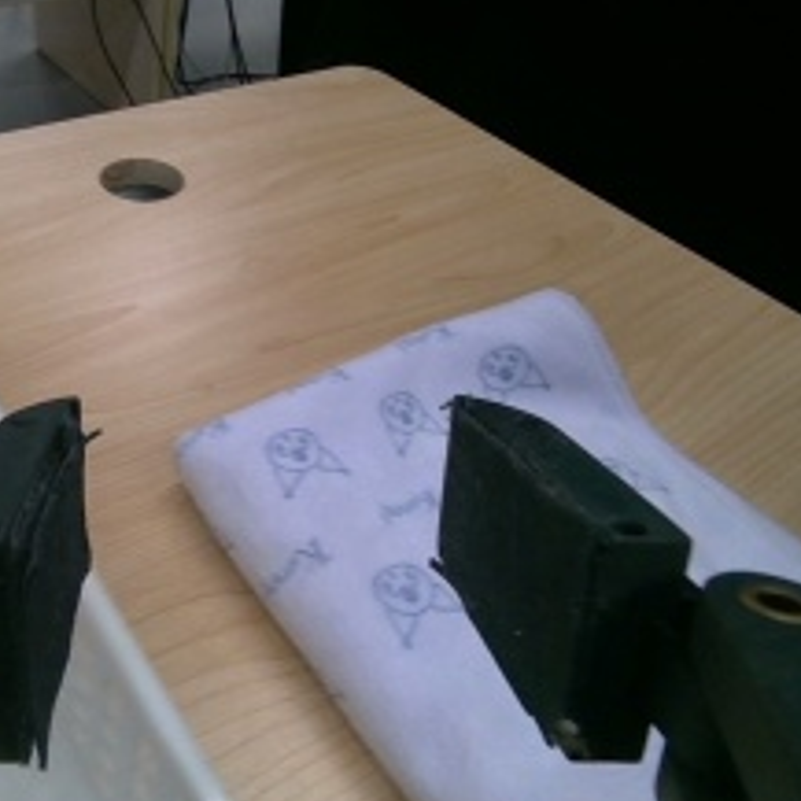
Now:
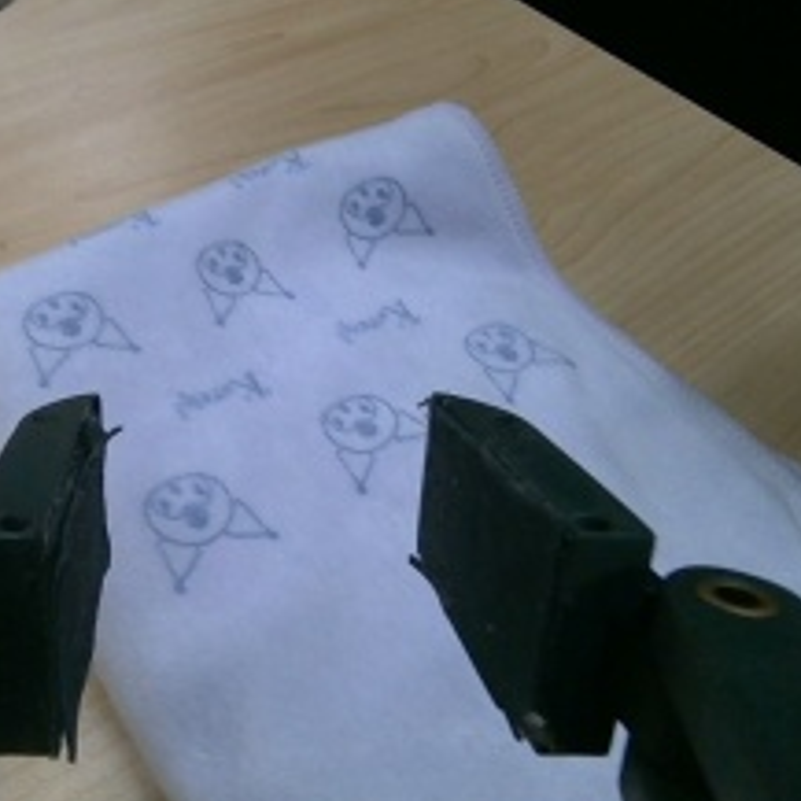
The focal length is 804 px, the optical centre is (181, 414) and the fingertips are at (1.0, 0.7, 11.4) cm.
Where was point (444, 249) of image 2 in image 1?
[560, 399]
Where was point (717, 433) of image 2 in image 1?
[783, 546]
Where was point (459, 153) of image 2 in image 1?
[567, 327]
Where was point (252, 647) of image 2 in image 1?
[468, 684]
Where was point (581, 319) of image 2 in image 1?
[666, 454]
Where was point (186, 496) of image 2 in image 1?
[401, 580]
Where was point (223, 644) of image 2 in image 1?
[447, 683]
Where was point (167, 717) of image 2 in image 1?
[408, 733]
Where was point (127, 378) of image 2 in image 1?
[345, 493]
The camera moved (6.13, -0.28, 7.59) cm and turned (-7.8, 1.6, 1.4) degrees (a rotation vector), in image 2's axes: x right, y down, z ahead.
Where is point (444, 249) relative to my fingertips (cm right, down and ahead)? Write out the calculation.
Same point in image 1: (560, 399)
Lens distortion: small
With the camera's turn undone = (560, 399) rotated by (7.8, -1.6, -1.4) degrees = (536, 280)
Disparity in x = 536 − 444 = 92 px
Pixels from centre = 536 − 181 = 355 px
Depth = (focal length × move right − pixels from centre × move ahead) / disparity = (804 × 6.13 − 355 × 7.59) / 92 = (4928.52 − 2694.45) / 92 = 2234.07 / 92 = 24.3 cm
Right of the camera = (x − centre x) × depth / focal length = (444 − 181) × 24.3 / 804 = 7.9 cm
Down from the camera = (y − centre y) × depth / focal length = (249 − 414) × 24.3 / 804 = -5.0 cm
From the fingertips = (right, down, depth) − fingertips = (7.9, -5.0, 24.3) − (1.0, 0.7, 11.4) = (6.9, -5.7, 12.9) cm
Between the fingers? no
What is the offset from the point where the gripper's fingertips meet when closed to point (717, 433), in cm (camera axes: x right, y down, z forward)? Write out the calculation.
Same point in image 1: (783, 546)
Lens distortion: small, but there's too little parallax to triangulate reliably
Depth ≈ 20.8 cm
Right of the camera = (x − centre x) × depth / focal length = (717 − 181) × 20.8 / 804 = 13.9 cm
Down from the camera = (y − centre y) × depth / focal length = (433 − 414) × 20.8 / 804 = 0.5 cm
From the fingertips = (right, down, depth) − fingertips = (13.9, 0.5, 20.8) − (1.0, 0.7, 11.4) = (12.9, -0.2, 9.4) cm
Between the fingers? no
